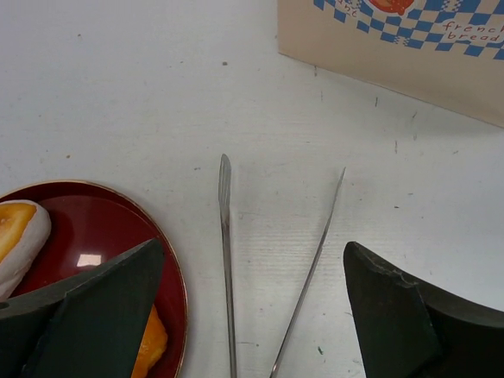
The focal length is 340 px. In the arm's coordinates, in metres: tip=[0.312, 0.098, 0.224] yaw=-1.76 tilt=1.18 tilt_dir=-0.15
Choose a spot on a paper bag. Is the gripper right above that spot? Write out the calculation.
Paper bag: pixel (466, 56)
Spot straight below the gripper: (280, 285)
Offset right in the image ≈ 0.174 m
Offset up in the image ≈ 0.194 m
Image right, in the arm's axes = (cos(yaw), sin(yaw)) = (cos(-1.76), sin(-1.76)) = (-0.188, -0.982)
Image up, in the arm's axes = (-sin(yaw), cos(yaw)) = (0.982, -0.188)
Move = offset right * image right + offset up * image up = 0.174 * (-0.188, -0.982) + 0.194 * (0.982, -0.188) = (0.158, -0.207) m
New position = tip + move = (0.312, 0.098) + (0.158, -0.207) = (0.470, -0.109) m
Length of the move = sqrt(0.158^2 + (-0.207)^2) = 0.260 m
Lined up (within 0.02 m)? 0.260 >= 0.02, so no
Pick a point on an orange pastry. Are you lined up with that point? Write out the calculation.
Orange pastry: pixel (155, 337)
Spot straight below the gripper: (280, 285)
Offset right in the image ≈ -0.116 m
Offset up in the image ≈ -0.051 m
Image right, in the arm's axes = (cos(yaw), sin(yaw)) = (cos(-1.76), sin(-1.76)) = (-0.188, -0.982)
Image up, in the arm's axes = (-sin(yaw), cos(yaw)) = (0.982, -0.188)
Move = offset right * image right + offset up * image up = -0.116 * (-0.188, -0.982) + (-0.051) * (0.982, -0.188) = (-0.028, 0.123) m
New position = tip + move = (0.312, 0.098) + (-0.028, 0.123) = (0.284, 0.221) m
Length of the move = sqrt((-0.028)^2 + 0.123^2) = 0.126 m
Lined up (within 0.02 m)? 0.126 >= 0.02, so no
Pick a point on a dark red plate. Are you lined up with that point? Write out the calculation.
Dark red plate: pixel (97, 223)
Spot straight below the gripper: (280, 285)
Offset right in the image ≈ -0.205 m
Offset up in the image ≈ 0.067 m
Image right, in the arm's axes = (cos(yaw), sin(yaw)) = (cos(-1.76), sin(-1.76)) = (-0.188, -0.982)
Image up, in the arm's axes = (-sin(yaw), cos(yaw)) = (0.982, -0.188)
Move = offset right * image right + offset up * image up = -0.205 * (-0.188, -0.982) + 0.067 * (0.982, -0.188) = (0.104, 0.189) m
New position = tip + move = (0.312, 0.098) + (0.104, 0.189) = (0.416, 0.287) m
Length of the move = sqrt(0.104^2 + 0.189^2) = 0.216 m
Lined up (within 0.02 m)? 0.216 >= 0.02, so no
